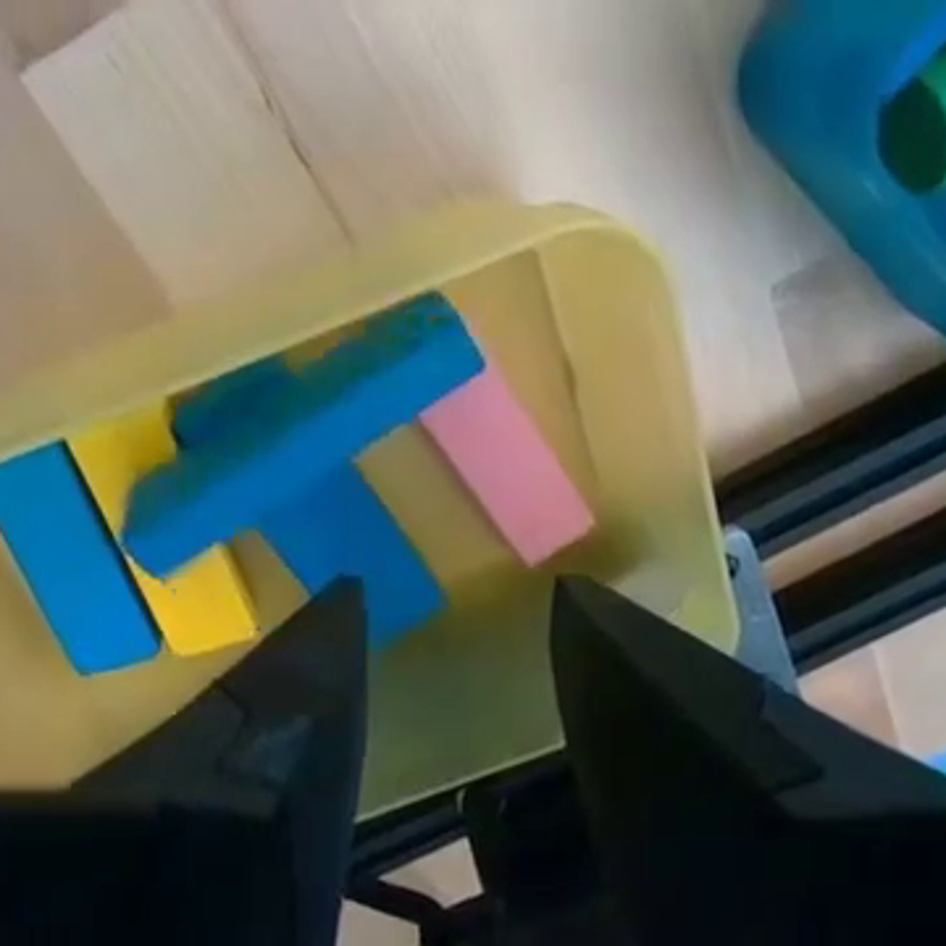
**Question:** In standard image coordinates, is the x value of the tray located at x=650, y=345 less than half the image width?
**Answer:** no

**Question:** Is the left half of the image free of the part of the tray located at x=650, y=345?
**Answer:** yes

